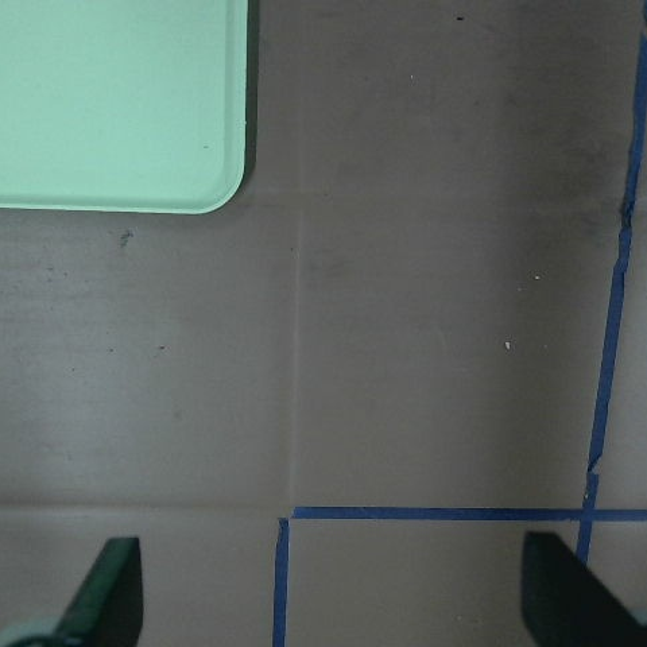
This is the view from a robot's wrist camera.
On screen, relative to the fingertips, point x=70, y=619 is lower.
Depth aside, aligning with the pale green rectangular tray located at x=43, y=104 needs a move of 6.8 in left and 7.0 in up.
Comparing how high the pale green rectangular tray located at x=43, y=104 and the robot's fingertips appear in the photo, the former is higher.
